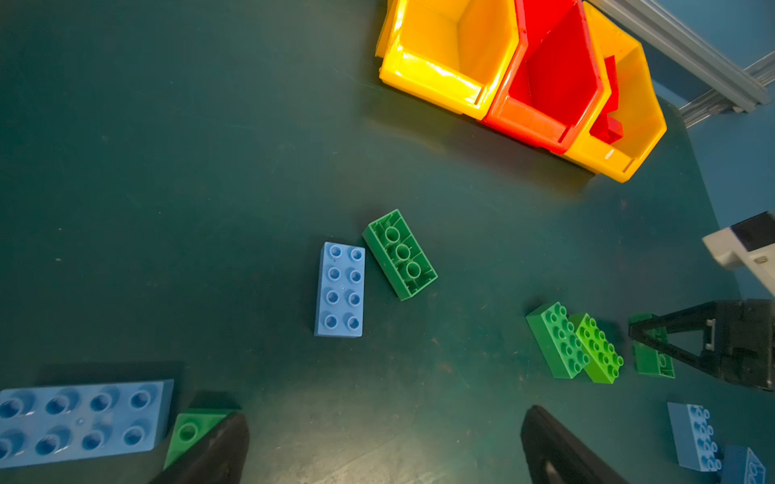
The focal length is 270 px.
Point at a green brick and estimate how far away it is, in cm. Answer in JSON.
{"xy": [388, 237], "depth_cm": 22.9}
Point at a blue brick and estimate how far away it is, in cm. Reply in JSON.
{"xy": [117, 405], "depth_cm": 14.0}
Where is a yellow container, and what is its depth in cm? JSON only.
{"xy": [448, 42], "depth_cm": 33.4}
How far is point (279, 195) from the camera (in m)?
0.22
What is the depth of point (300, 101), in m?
0.24
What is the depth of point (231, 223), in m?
0.20
